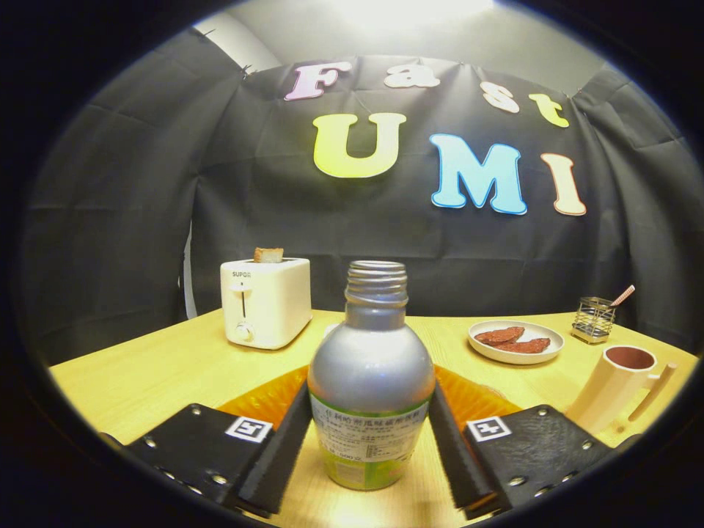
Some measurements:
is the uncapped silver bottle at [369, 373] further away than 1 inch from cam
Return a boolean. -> True
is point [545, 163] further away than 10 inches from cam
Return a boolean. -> True
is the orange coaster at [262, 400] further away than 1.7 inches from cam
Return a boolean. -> True
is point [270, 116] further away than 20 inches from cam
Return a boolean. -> True
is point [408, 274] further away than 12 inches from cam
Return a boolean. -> True
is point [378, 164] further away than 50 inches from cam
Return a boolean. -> False
